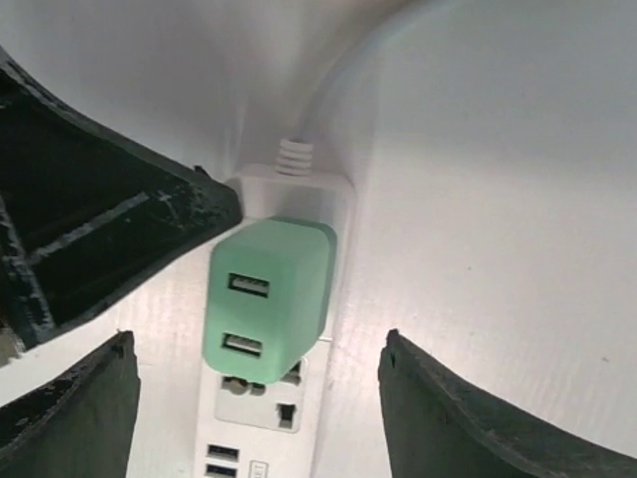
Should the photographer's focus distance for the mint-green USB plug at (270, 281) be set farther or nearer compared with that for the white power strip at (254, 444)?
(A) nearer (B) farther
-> A
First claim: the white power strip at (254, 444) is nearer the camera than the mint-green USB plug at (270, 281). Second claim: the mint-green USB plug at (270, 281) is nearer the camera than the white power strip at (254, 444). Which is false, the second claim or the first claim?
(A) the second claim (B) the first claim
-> B
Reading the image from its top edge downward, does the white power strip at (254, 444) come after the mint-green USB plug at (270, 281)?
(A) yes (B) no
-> A
